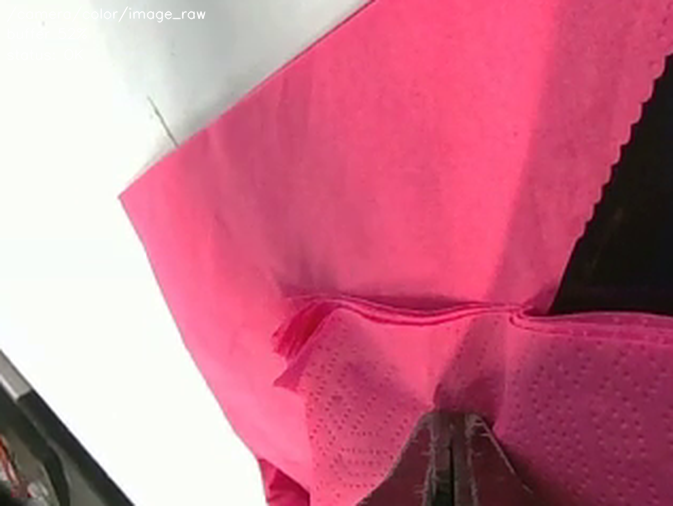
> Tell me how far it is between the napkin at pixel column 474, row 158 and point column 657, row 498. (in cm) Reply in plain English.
Close to 5 centimetres.
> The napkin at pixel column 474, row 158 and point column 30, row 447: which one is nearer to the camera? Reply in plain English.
It's the napkin at pixel column 474, row 158.
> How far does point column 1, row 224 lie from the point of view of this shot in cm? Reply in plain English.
That's 33 centimetres.
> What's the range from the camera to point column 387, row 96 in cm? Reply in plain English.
About 13 centimetres.
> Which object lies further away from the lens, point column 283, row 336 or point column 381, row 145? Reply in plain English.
That would be point column 283, row 336.
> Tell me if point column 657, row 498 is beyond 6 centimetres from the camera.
yes
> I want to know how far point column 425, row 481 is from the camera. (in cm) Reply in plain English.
Maybe 10 centimetres.
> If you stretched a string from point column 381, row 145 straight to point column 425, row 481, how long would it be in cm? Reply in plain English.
Close to 6 centimetres.
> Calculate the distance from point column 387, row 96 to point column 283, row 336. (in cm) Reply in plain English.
My estimate is 7 centimetres.
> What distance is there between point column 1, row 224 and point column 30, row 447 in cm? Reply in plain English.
My estimate is 19 centimetres.
